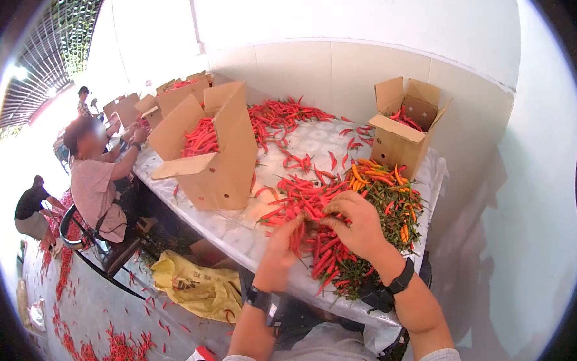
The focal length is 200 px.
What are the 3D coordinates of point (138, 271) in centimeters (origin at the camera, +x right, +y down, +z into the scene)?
(-111.0, 66.3, 102.3)

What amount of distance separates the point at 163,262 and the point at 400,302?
1043mm

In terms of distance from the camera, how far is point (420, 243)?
1.213ft

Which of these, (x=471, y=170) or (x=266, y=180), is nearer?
(x=266, y=180)

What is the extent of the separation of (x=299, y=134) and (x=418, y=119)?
0.479 metres

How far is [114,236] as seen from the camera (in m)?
0.692

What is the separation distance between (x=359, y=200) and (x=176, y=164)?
350 millimetres

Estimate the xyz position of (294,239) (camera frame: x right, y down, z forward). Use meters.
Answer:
(0.012, 0.111, 0.362)

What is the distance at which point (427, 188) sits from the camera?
0.495 m

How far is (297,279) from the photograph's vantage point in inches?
14.04

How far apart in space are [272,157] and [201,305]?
0.891 m

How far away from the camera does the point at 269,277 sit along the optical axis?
1.110 feet

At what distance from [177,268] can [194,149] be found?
723 millimetres

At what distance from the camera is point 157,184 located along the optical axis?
25.11 inches

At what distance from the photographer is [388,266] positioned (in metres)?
0.278

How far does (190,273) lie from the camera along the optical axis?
81.3 cm

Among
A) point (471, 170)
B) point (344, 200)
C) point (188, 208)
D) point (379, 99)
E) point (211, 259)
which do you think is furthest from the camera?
point (211, 259)

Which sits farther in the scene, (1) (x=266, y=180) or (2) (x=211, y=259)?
(2) (x=211, y=259)

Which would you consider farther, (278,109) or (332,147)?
(278,109)

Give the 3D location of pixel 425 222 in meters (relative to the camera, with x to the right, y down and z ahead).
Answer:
(0.358, 0.107, 0.419)

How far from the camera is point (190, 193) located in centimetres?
46.8

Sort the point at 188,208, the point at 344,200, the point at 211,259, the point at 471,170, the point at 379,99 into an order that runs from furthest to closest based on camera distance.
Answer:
the point at 211,259
the point at 471,170
the point at 188,208
the point at 379,99
the point at 344,200

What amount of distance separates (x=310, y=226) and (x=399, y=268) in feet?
0.611
